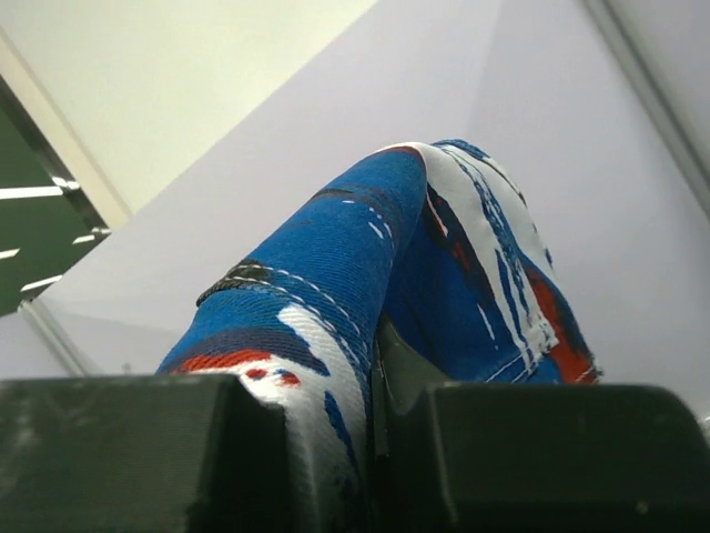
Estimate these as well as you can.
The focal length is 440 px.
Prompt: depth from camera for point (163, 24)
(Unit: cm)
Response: Somewhere near 116.5 cm.

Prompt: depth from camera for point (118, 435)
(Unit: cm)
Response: Somewhere near 3.6 cm.

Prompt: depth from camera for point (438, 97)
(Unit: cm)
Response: Somewhere near 66.3 cm.

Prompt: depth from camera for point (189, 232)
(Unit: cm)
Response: Somewhere near 82.2 cm.

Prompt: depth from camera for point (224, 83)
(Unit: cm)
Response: Somewhere near 116.7 cm.

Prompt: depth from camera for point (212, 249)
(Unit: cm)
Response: Somewhere near 81.9 cm.

